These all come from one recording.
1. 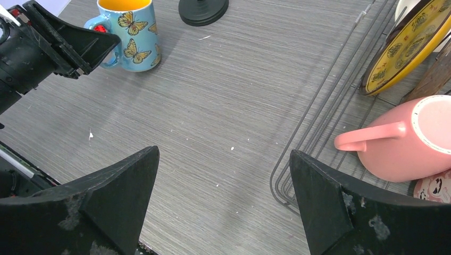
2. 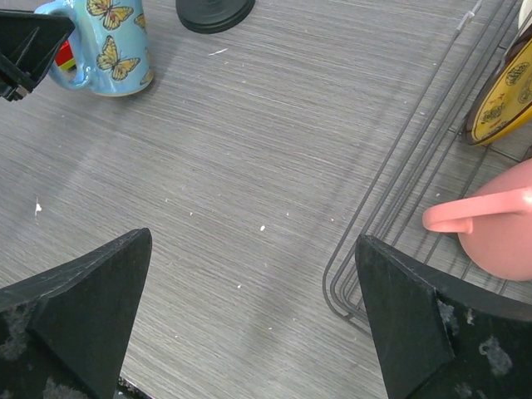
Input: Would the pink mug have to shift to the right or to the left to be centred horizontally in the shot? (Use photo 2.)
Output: Left
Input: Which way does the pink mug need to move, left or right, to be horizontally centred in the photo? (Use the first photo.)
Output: Left
